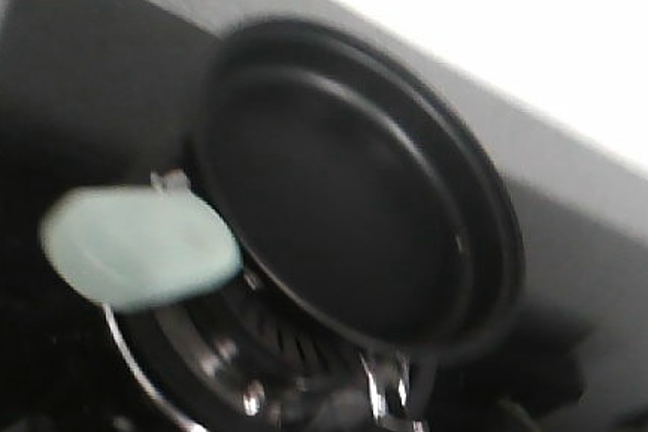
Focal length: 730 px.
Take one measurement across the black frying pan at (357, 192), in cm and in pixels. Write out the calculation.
True size ≈ 15.9 cm
Edge pixels: (212, 67), (508, 321)
Apparent size = √((508 - 212)² + (321 - 67)²) = 390 px
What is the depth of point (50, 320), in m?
0.294
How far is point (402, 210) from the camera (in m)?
0.343
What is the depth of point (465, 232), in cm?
34.8
